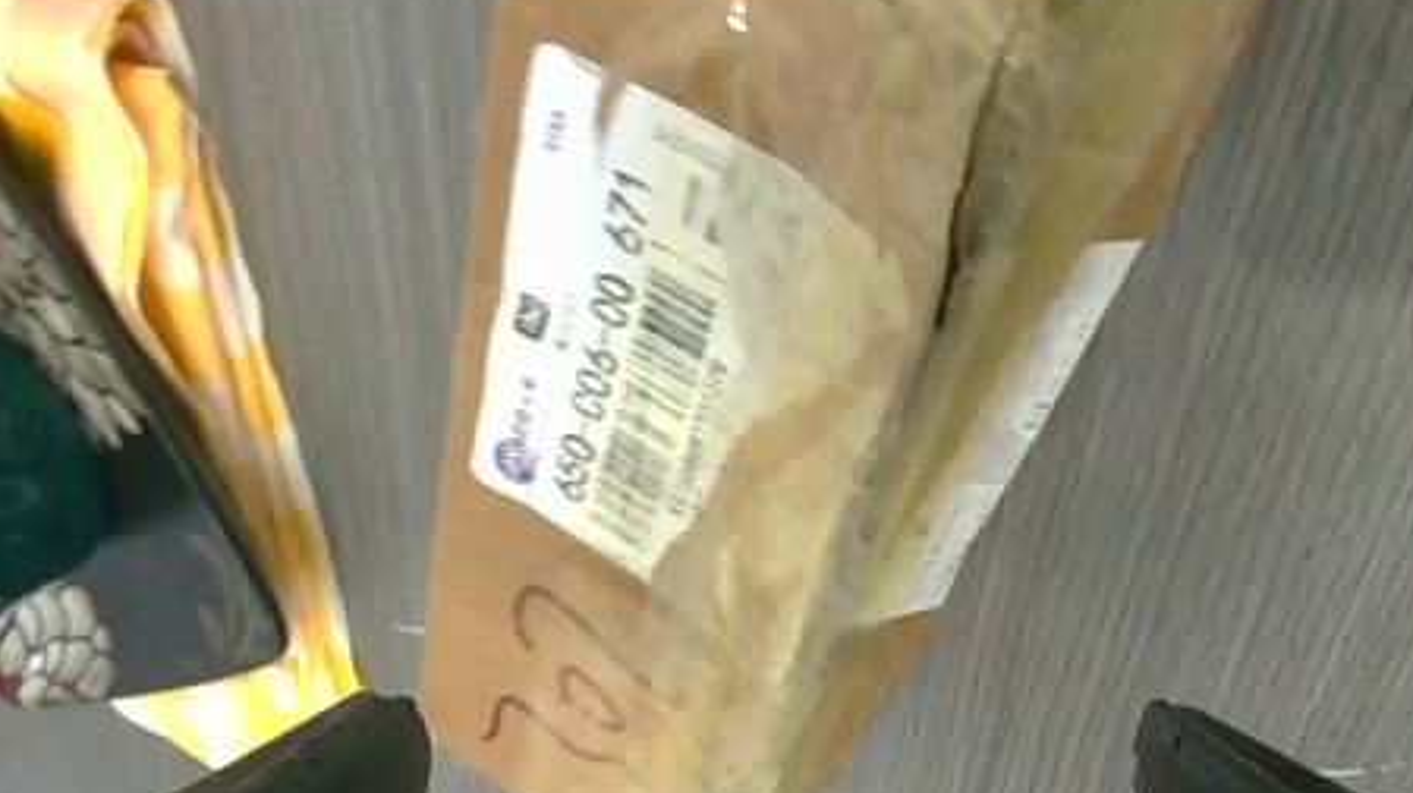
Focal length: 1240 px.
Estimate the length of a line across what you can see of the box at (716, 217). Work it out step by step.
Real size ≈ 8.8 cm
Opposite edges: (485, 108), (1062, 381)
Size in the image = √((1062 - 485)² + (381 - 108)²) = 638 px
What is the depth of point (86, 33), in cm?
26.6
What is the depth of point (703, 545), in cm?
17.7
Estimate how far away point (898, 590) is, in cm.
18.9
